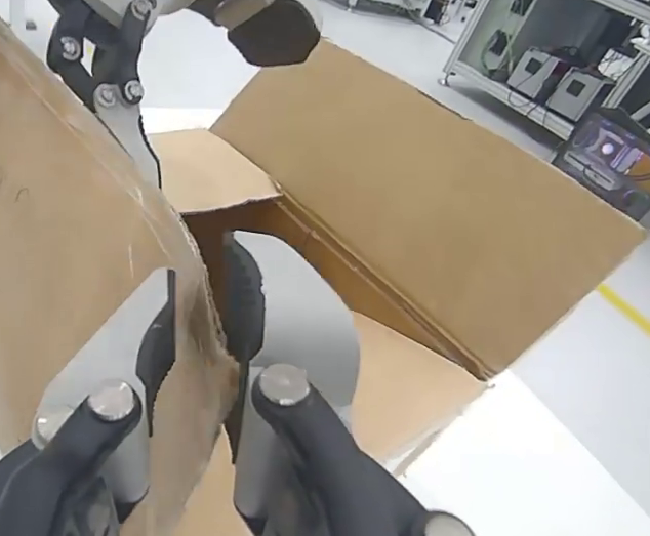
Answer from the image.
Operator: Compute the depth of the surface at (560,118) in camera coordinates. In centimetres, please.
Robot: 328.8
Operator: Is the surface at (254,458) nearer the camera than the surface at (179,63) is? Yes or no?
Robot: yes
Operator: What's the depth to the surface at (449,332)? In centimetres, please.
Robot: 32.3
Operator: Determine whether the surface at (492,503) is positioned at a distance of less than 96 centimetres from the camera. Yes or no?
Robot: yes
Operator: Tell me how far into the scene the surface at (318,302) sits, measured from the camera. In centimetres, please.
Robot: 10.5
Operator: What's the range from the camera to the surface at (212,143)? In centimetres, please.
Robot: 41.8
